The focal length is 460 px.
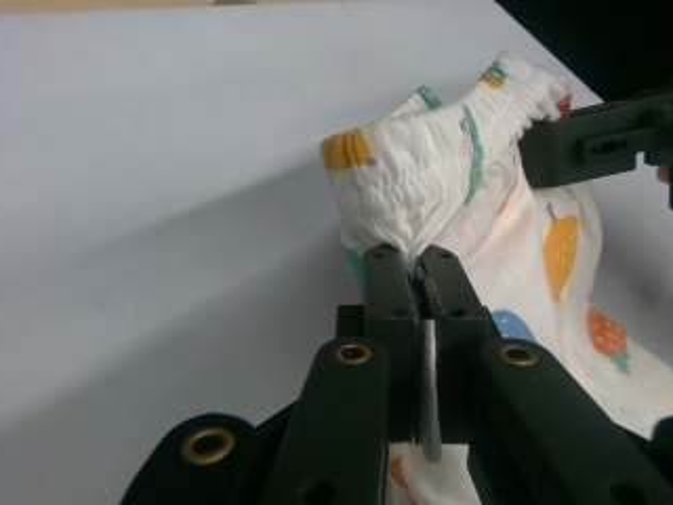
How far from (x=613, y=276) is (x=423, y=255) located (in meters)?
0.172

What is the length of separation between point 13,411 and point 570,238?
0.601ft

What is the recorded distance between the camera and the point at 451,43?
314 millimetres

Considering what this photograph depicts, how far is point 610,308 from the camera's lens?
0.212 meters

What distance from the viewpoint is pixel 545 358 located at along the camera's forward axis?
0.068 meters

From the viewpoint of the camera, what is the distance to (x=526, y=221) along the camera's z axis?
0.505 feet

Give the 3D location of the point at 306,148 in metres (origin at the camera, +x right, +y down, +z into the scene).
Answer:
(-0.013, -0.044, 0.196)

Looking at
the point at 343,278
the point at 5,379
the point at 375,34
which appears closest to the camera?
the point at 5,379

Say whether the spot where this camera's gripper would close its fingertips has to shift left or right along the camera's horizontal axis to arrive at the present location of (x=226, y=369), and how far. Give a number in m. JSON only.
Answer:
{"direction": "left", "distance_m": 0.048}

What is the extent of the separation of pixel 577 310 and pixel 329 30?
0.651 feet

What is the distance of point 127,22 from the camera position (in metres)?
0.199

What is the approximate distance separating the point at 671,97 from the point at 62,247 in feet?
0.701

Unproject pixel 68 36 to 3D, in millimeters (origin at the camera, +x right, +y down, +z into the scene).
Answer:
(-103, -83, 181)

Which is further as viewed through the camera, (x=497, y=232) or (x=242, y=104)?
(x=242, y=104)

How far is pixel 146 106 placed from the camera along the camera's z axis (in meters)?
0.176

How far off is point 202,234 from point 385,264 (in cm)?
7.7

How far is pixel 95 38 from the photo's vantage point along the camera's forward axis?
186mm

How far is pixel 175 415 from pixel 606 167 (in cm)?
16.3

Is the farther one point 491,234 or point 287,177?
point 287,177

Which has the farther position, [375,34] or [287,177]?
[375,34]

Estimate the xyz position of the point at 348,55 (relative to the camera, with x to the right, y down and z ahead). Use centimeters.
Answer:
(0.7, -10.9, 25.2)

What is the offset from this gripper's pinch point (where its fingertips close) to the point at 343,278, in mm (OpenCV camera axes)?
(-14, 2, 52)

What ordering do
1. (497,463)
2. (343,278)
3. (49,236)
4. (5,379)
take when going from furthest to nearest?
(343,278) > (49,236) > (5,379) > (497,463)

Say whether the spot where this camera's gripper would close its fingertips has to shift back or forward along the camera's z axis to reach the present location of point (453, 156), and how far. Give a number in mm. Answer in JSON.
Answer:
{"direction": "forward", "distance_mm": 22}

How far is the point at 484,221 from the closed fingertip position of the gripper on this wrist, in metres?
0.048

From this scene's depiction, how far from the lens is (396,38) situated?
0.286 m

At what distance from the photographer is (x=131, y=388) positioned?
0.120m
